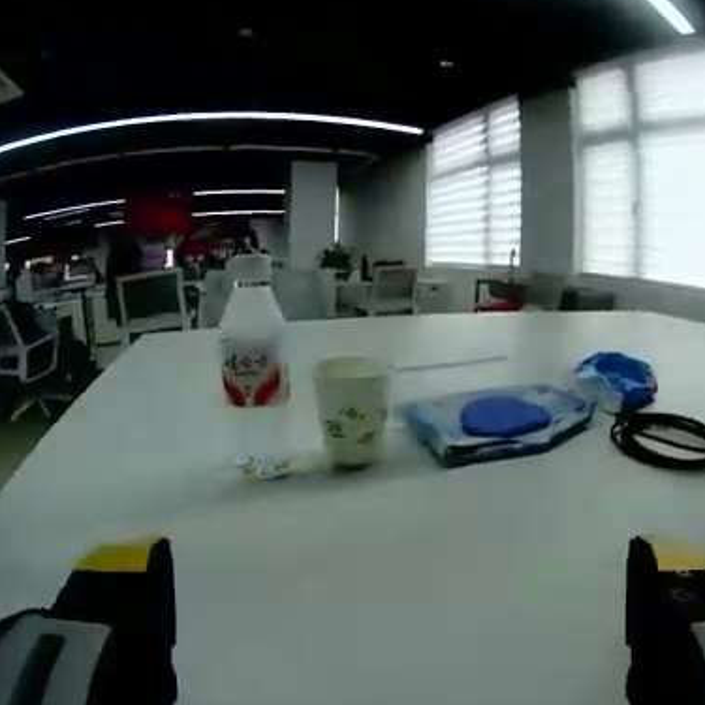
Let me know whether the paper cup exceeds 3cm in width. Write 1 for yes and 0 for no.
1
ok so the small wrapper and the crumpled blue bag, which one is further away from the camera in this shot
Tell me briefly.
The crumpled blue bag is further.
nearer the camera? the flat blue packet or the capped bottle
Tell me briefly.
The capped bottle, by the look of it.
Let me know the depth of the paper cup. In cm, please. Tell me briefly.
30.9cm.
